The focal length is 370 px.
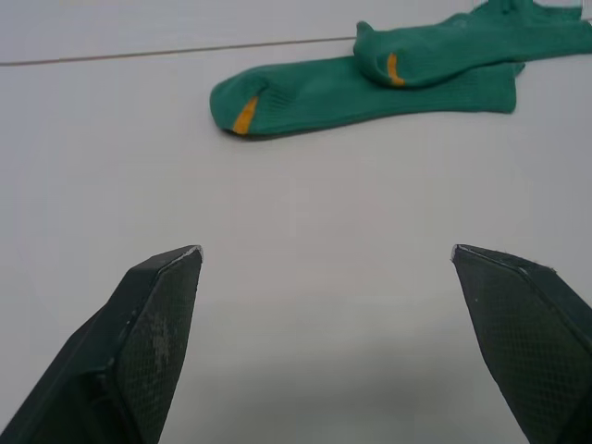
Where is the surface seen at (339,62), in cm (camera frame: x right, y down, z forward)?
(3.0, -11.1, 25.4)

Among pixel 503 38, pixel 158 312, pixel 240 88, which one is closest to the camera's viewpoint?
pixel 158 312

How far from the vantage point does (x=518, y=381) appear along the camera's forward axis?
0.073 metres

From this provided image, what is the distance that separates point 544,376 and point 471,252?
0.112 feet

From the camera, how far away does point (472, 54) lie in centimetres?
27.9

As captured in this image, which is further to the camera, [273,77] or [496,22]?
[496,22]

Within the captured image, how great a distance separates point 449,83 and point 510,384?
245 millimetres

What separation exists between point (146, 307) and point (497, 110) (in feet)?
0.879

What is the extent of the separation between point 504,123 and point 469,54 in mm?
71

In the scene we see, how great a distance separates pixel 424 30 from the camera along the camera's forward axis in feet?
0.903

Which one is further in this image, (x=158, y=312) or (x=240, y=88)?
(x=240, y=88)

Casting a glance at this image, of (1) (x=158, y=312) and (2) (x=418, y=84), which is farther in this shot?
(2) (x=418, y=84)

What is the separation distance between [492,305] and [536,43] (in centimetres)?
31.8

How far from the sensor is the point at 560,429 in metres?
0.062

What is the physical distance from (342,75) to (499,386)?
220mm

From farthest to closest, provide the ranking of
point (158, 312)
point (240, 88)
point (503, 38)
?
point (503, 38) → point (240, 88) → point (158, 312)

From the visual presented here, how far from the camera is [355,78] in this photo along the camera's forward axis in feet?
0.825

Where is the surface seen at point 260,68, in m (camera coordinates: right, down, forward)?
(-0.023, -0.098, 0.233)

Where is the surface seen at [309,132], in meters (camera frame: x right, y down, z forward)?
(0.009, -0.059, 0.245)

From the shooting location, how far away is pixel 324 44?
284mm

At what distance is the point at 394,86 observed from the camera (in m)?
0.251

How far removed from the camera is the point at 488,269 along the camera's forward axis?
8.4 centimetres

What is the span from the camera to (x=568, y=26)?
31.3 cm
